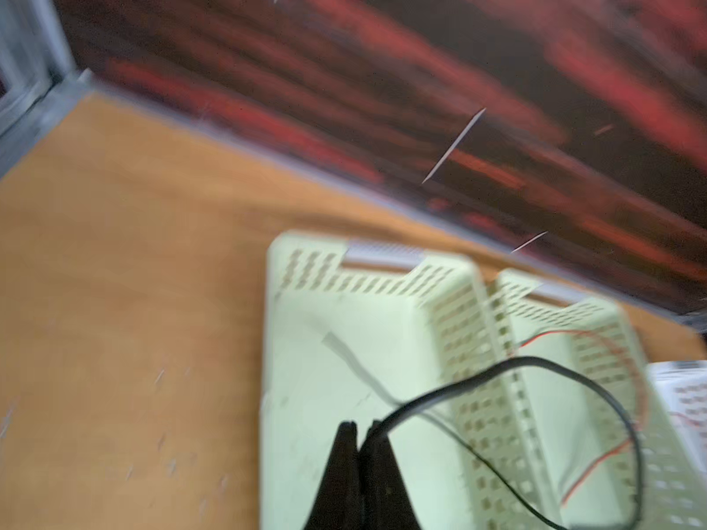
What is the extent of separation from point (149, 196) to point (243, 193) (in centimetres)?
9.0

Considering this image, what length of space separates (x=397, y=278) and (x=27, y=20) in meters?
0.44

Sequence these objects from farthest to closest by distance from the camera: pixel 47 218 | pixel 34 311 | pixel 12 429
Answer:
pixel 47 218 > pixel 34 311 > pixel 12 429

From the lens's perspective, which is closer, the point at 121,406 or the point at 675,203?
the point at 121,406

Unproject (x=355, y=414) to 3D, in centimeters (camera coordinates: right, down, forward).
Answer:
(0.3, 13.0, 27.4)

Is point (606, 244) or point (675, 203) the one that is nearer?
point (675, 203)

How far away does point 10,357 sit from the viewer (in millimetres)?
210

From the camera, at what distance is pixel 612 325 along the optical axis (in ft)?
1.25

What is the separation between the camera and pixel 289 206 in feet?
1.19

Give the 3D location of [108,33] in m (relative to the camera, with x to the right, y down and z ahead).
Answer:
(-0.257, -0.227, 0.321)

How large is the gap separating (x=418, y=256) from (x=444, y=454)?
18.2 centimetres

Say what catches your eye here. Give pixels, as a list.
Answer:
- black cable [518, 362]

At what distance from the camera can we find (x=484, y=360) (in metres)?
0.28

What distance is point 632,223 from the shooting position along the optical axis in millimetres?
440

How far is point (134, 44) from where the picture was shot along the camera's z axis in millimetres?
326

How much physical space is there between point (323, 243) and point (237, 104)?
23.0cm

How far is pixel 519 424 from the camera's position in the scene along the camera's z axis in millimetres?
242

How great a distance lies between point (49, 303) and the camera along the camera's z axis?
232 mm
